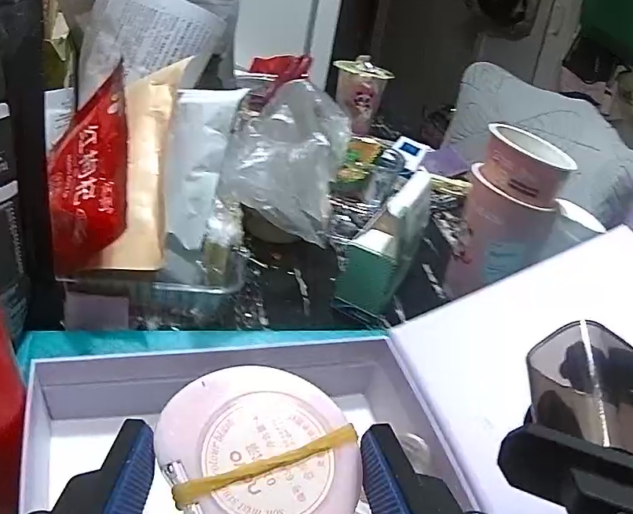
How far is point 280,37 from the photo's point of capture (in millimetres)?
890

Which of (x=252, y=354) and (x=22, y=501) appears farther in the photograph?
(x=252, y=354)

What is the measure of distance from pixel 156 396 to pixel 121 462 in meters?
0.196

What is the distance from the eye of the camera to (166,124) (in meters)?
0.340

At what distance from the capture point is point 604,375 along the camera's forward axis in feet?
0.384

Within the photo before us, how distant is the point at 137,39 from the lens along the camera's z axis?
0.405m

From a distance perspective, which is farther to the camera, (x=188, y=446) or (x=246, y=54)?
(x=246, y=54)

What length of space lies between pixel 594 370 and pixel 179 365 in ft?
0.717

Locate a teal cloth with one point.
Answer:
[207, 340]

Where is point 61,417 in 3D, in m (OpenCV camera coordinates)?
(-0.156, 0.098, 0.255)

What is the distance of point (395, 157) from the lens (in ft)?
1.915

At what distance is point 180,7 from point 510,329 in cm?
38.9

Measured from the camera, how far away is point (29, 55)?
22.5 centimetres

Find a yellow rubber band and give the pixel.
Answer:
(266, 465)

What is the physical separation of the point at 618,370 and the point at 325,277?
0.356 meters

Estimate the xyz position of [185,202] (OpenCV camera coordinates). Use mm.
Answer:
(-96, -42, 347)

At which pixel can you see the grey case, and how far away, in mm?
(588, 387), 115 mm

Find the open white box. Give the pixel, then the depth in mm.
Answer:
(66, 395), 247 mm

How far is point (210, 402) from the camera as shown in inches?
4.55

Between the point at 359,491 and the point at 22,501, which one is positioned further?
the point at 22,501

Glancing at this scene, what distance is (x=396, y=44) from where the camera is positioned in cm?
320.2
